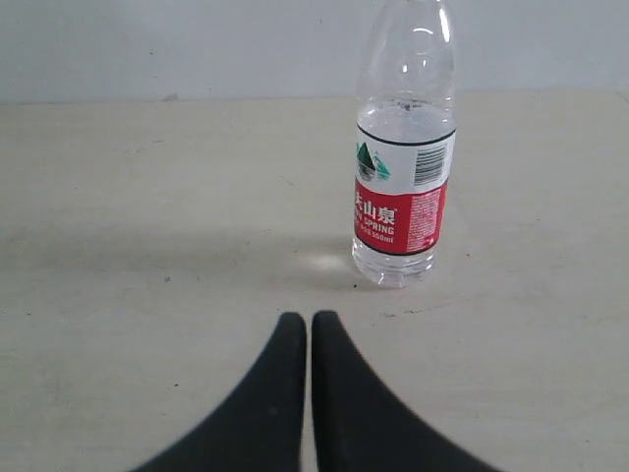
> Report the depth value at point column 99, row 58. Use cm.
It's about 64.4 cm away.
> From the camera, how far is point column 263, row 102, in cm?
Somewhere near 66.1 cm.
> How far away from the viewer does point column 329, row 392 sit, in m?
Depth: 0.083 m.
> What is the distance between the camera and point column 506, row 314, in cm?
34.1 cm, roughly.
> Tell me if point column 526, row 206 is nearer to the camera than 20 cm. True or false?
False
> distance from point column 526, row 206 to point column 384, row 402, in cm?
It's about 41.0 cm.
